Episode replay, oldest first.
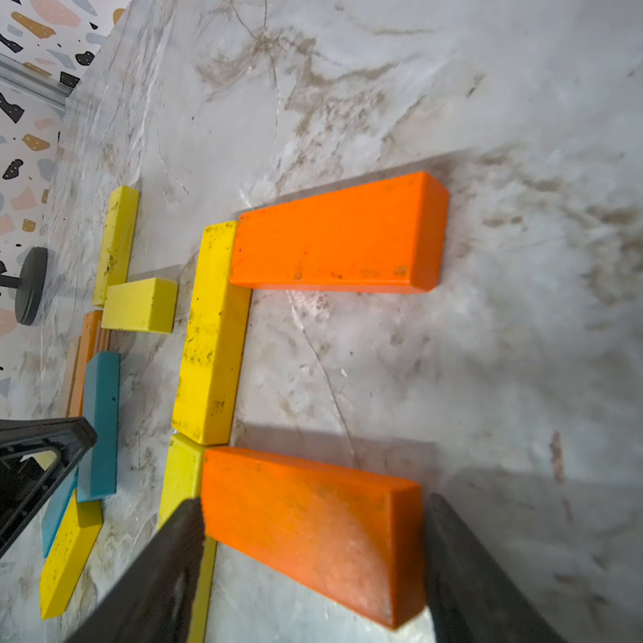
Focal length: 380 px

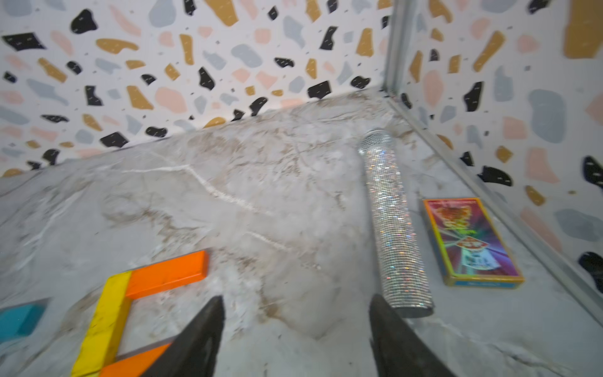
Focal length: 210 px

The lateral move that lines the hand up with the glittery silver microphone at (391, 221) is 0.095 metres to the right.
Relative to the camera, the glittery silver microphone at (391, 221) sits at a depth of 0.216 metres.
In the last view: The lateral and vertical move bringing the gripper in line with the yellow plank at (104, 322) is 0.202 metres to the left and 0.127 metres down.
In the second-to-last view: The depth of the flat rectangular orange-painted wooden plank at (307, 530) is 0.106 metres.
